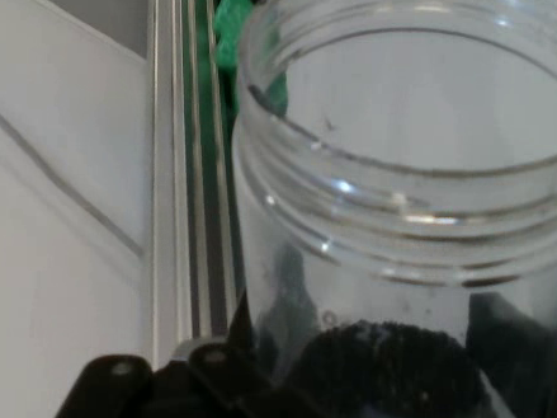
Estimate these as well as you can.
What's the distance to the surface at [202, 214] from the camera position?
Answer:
64.3 cm from the camera.
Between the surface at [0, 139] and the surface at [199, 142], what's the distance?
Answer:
Around 17.4 cm, point to point.
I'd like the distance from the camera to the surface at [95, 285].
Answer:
It's about 62.1 cm away.
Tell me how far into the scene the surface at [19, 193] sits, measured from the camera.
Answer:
61.5 cm, roughly.
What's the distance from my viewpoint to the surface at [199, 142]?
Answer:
It's 69.7 cm away.
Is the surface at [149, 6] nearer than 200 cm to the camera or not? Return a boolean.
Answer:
True
